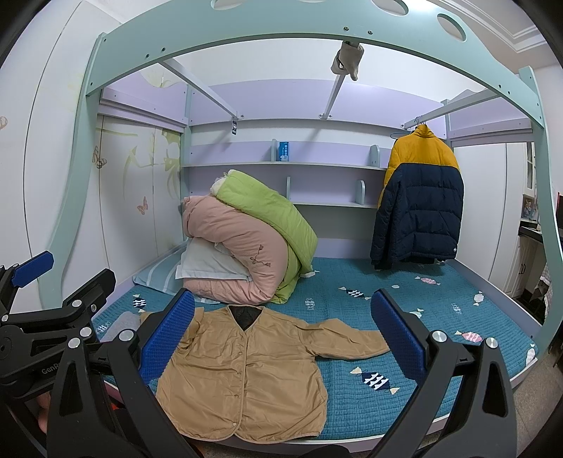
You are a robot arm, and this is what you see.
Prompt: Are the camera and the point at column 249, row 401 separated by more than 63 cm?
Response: No

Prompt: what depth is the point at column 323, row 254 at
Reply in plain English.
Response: The depth is 150.6 cm.

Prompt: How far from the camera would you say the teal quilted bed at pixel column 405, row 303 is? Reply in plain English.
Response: About 89.2 cm.

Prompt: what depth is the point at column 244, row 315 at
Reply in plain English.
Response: Roughly 81.6 cm.

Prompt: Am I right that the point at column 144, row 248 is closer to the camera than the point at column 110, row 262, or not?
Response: No

